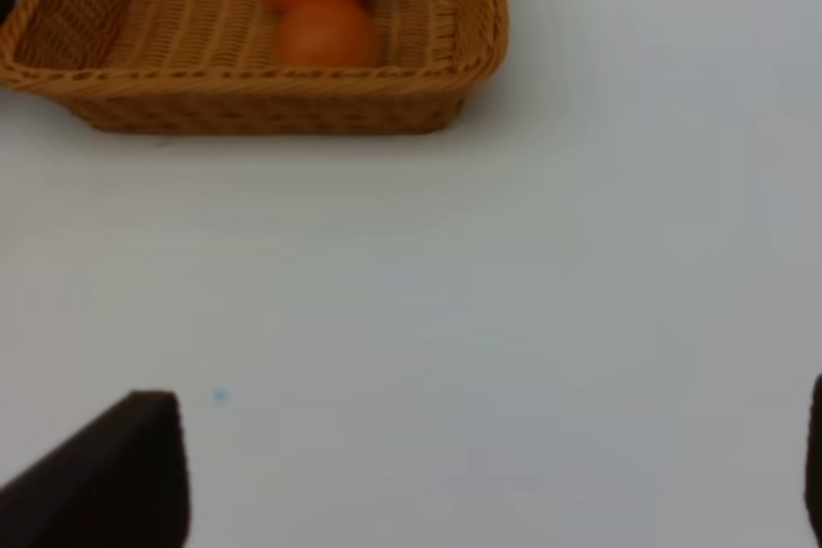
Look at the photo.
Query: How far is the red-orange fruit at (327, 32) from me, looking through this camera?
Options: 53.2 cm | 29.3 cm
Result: 53.2 cm
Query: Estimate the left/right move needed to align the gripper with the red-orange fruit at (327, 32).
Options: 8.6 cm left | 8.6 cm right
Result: 8.6 cm left
